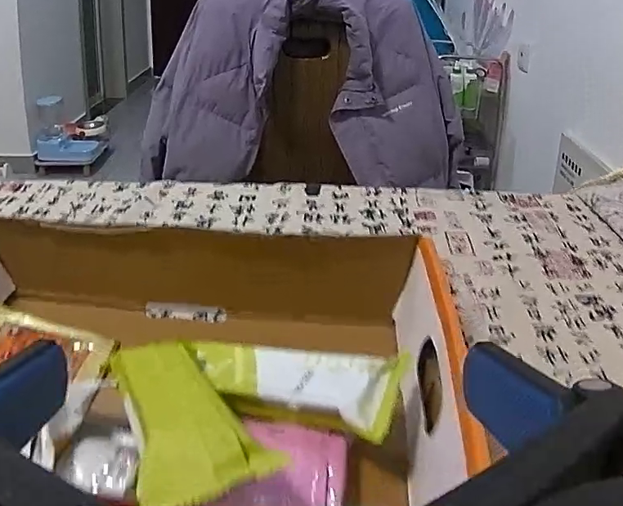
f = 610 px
1. In terms of distance from the camera, by what margin does the box @ (x=438, y=292) exceed the pink packet @ (x=307, y=463)? Tell me briefly.
Estimated 9.9 cm.
2. In terms of distance from the camera, by what margin does the point at (x=193, y=237) exceed the point at (x=312, y=380)? Tell me briefly.
Estimated 9.8 cm.
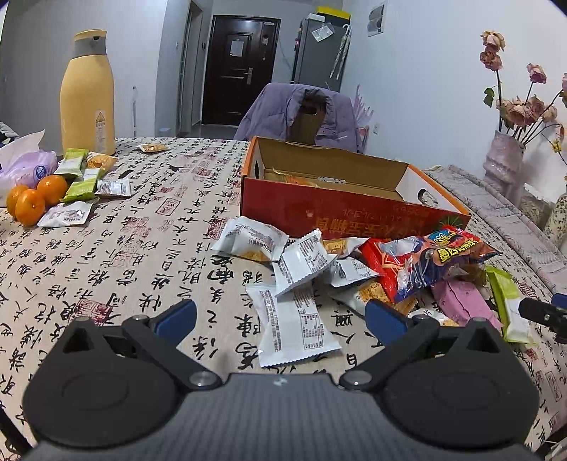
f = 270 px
3. In terms of distance from the camera, by what margin does the purple jacket @ (x=269, y=113) exceed the point at (x=280, y=326)? Tell me briefly.
Estimated 96.0 cm.
